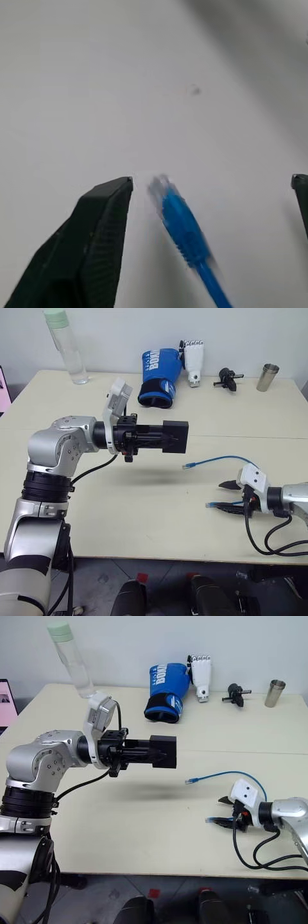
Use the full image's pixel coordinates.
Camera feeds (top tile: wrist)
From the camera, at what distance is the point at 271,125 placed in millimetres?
156

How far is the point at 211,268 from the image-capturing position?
122mm

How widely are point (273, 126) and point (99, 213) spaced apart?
117 mm

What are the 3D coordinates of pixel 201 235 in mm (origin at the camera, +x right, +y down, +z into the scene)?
(21, 35, 128)

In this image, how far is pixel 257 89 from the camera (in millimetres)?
169

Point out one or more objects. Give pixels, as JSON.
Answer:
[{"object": "blue Ethernet cable", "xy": [180, 221]}]

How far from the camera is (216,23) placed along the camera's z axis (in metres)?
0.199

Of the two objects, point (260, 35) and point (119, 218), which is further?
point (260, 35)

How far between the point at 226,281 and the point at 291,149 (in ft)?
0.241

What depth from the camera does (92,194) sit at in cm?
8.1

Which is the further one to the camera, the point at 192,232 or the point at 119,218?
the point at 192,232

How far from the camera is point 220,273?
0.121 m

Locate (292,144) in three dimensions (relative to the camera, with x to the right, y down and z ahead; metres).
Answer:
(0.072, -0.005, 0.149)

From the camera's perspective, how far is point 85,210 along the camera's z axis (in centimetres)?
7.5

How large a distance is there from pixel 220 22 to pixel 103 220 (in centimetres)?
17.3

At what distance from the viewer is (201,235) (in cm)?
12.8

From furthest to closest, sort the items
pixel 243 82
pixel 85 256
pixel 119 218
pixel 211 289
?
1. pixel 243 82
2. pixel 211 289
3. pixel 119 218
4. pixel 85 256
